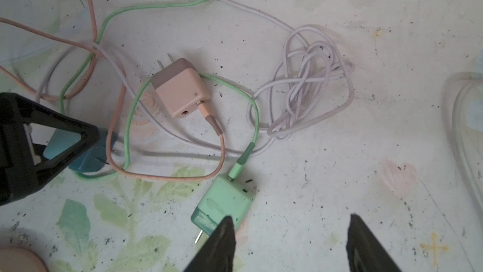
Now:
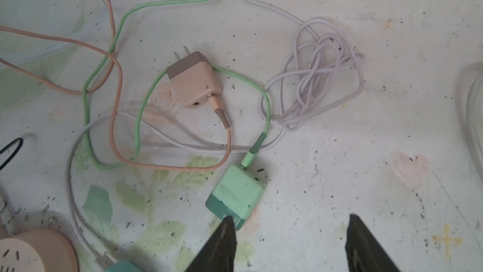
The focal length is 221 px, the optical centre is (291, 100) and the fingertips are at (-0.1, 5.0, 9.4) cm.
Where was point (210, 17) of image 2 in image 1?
[196, 22]
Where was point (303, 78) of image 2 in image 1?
[293, 87]
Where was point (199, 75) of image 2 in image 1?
[186, 82]
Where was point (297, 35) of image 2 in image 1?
[287, 42]
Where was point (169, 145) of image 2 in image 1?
[153, 155]
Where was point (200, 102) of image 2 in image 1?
[189, 110]
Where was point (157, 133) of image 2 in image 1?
[139, 143]
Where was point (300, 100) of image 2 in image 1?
[289, 109]
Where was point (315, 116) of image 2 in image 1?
[306, 126]
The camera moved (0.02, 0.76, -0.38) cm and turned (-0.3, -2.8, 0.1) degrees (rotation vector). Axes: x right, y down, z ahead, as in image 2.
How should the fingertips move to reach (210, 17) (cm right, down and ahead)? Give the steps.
In image 1: (196, 22)
Lens distortion: small
Corrected for the turn = (196, 22) rotated by (0.3, 2.8, -0.1) degrees = (208, 22)
Disparity in y = 22 − 17 = 5 px, too small to triangulate
Depth ≈ 27.8 cm
Right of the camera ≈ -10.2 cm
Down from the camera ≈ -9.8 cm
Offset = (right, down, depth) − fingertips = (-10.2, -9.8, 27.8) − (-0.1, 5.0, 9.4) = (-10.1, -14.8, 18.4) cm
Between the fingers? no
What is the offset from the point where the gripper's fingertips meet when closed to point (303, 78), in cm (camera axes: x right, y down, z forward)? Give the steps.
In image 1: (293, 87)
Lens distortion: small
Corrected for the turn = (293, 87) rotated by (0.3, 2.8, -0.1) degrees = (304, 86)
Disparity in y = 86 − 78 = 8 px, too small to triangulate
Depth ≈ 22.8 cm
Right of the camera ≈ 1.3 cm
Down from the camera ≈ -2.1 cm
Offset = (right, down, depth) − fingertips = (1.3, -2.1, 22.8) − (-0.1, 5.0, 9.4) = (1.4, -7.1, 13.4) cm
Between the fingers? no
